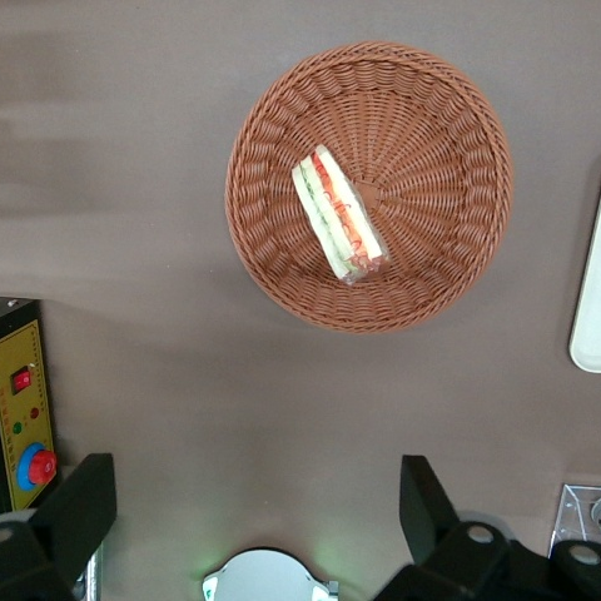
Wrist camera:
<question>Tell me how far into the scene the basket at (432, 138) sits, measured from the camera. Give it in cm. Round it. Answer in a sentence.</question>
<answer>The camera sees the basket at (432, 138) at a depth of 52cm.</answer>
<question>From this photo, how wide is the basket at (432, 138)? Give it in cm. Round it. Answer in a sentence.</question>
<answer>Side to side, the width of the basket at (432, 138) is about 29cm.</answer>
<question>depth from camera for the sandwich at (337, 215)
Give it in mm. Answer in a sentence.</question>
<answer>The sandwich at (337, 215) sits 469mm from the camera.</answer>
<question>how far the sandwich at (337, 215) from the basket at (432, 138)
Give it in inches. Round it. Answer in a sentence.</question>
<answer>The vector from the sandwich at (337, 215) to the basket at (432, 138) has a length of 6in.</answer>
